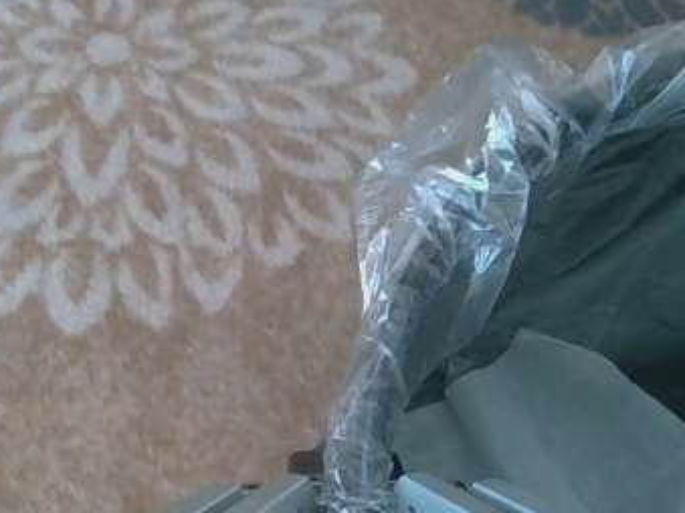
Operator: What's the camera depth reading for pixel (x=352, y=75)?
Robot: 61 centimeters
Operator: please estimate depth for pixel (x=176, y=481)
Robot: 44 centimeters
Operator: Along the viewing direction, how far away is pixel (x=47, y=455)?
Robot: 43 centimeters
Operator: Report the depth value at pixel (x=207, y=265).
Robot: 51 centimeters
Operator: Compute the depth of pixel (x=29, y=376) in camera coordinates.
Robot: 45 centimeters
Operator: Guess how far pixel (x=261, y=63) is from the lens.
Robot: 59 centimeters
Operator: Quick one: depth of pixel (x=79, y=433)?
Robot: 44 centimeters
